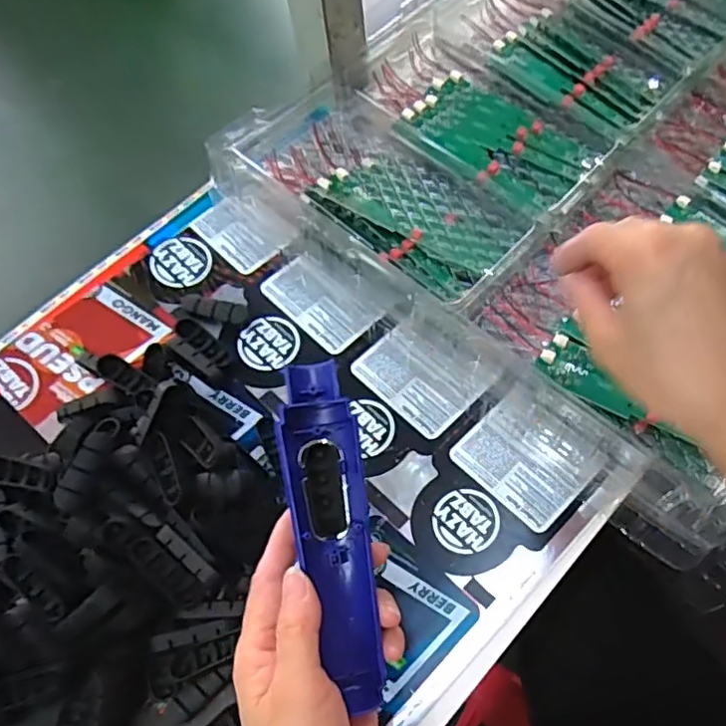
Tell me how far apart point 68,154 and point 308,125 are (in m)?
0.300

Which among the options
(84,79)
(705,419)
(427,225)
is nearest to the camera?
(705,419)

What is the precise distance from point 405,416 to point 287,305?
0.126 metres

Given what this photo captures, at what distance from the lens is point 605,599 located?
21.94 inches

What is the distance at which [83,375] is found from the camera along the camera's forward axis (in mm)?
452

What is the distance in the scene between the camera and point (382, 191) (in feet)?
1.546

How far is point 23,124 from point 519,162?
0.483 m

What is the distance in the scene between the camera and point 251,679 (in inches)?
10.31

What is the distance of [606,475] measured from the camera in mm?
358

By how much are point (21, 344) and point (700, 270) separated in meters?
0.434

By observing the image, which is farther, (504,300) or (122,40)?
(122,40)

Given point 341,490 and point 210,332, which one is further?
point 210,332

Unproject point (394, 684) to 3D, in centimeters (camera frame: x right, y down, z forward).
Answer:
(1.8, 18.8, 32.3)

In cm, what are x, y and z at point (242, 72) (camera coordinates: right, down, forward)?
(-11.5, -29.2, 71.8)

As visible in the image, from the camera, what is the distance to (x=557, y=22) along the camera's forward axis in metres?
0.564

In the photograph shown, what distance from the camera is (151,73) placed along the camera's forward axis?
2.351 ft

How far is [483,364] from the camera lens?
416 millimetres

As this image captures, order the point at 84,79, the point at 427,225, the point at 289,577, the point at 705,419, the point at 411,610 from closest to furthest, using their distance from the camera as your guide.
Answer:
the point at 705,419, the point at 289,577, the point at 411,610, the point at 427,225, the point at 84,79

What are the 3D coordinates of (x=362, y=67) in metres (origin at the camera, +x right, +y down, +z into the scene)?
(0.006, -0.227, 0.530)

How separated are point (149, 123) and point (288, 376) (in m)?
0.494

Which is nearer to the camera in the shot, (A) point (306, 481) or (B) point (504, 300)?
(A) point (306, 481)

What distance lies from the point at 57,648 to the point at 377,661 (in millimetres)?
186

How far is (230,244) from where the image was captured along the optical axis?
1.637ft
